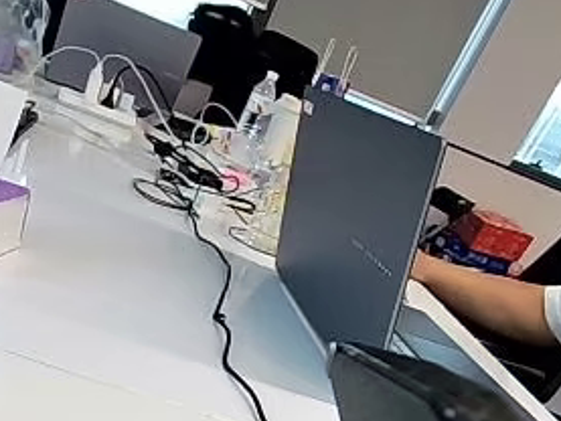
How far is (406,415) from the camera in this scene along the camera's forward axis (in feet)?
0.24

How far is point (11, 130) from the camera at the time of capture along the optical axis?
1.779 ft

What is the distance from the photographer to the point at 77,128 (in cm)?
120.4

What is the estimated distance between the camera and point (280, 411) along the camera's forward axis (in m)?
0.49

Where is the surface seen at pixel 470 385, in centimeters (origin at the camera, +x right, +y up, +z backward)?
(2.2, -2.1, -7.5)

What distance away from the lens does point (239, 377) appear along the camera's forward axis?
51.6cm

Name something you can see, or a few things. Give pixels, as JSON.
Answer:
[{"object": "grey laptop", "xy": [353, 227]}]

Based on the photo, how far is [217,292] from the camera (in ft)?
2.27

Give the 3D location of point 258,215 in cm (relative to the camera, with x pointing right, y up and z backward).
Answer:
(-3.5, -0.8, -96.7)

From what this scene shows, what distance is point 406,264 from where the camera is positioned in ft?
1.66

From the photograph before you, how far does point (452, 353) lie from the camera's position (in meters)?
0.82
